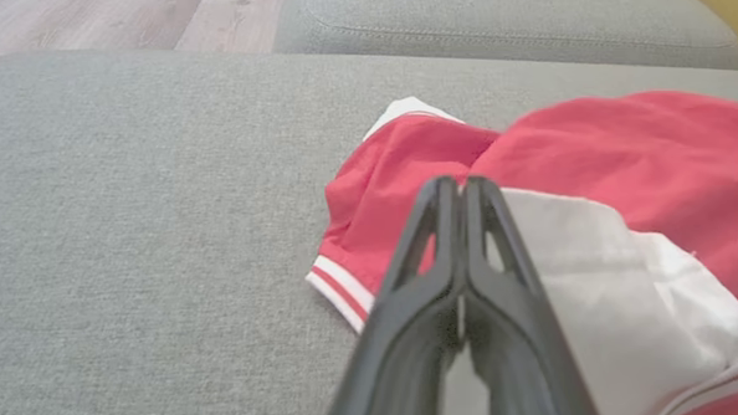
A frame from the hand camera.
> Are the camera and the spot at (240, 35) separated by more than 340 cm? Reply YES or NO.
NO
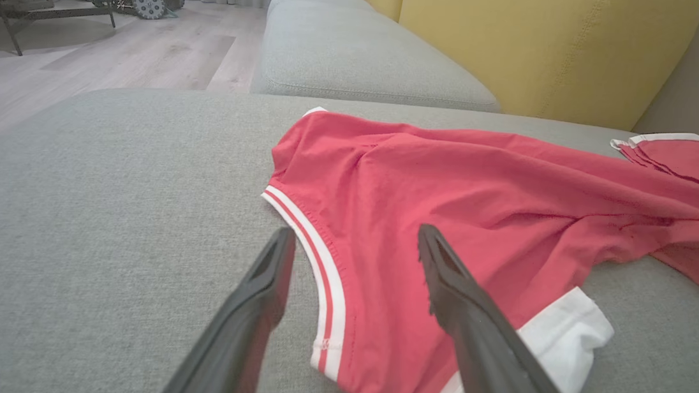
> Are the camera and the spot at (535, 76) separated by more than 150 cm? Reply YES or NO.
NO
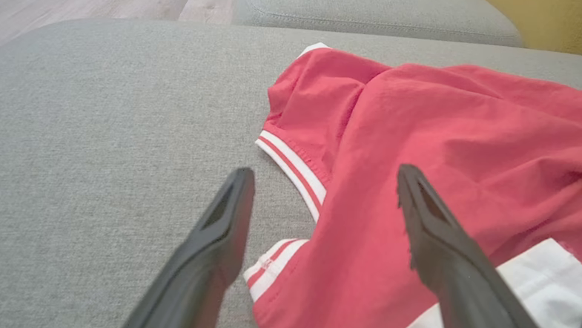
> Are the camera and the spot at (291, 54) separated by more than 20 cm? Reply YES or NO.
YES
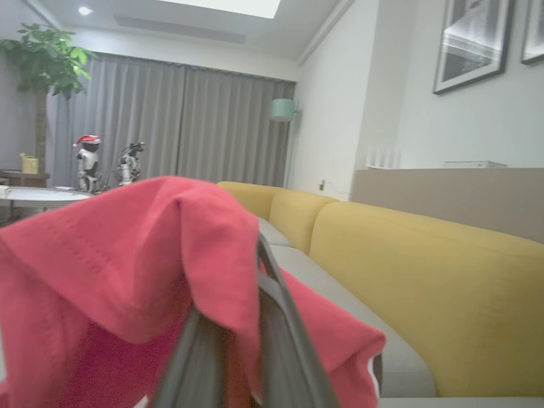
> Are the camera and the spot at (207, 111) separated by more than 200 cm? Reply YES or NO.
YES
